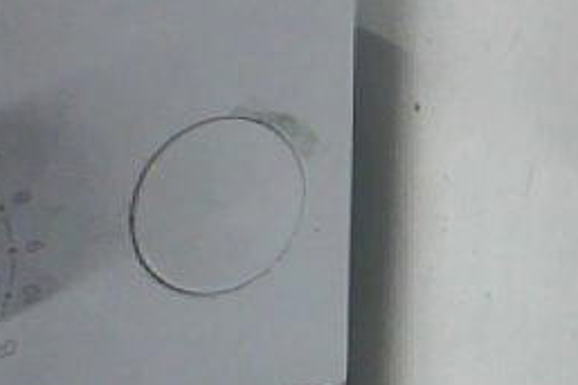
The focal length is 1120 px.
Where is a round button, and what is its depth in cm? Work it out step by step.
Position in the image: (217, 210)
Edges: (175, 289), (259, 122)
Size in pixels = √((259 − 175)² + (289 − 122)²) = 187 px
Actual size ≈ 3.5 cm
Depth = focal length × actual size ÷ size in pixels = 1120 × 3.5 ÷ 187 = 21.0 cm
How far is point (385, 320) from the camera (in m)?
0.25
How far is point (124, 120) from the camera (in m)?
0.20
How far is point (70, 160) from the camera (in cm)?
19.4
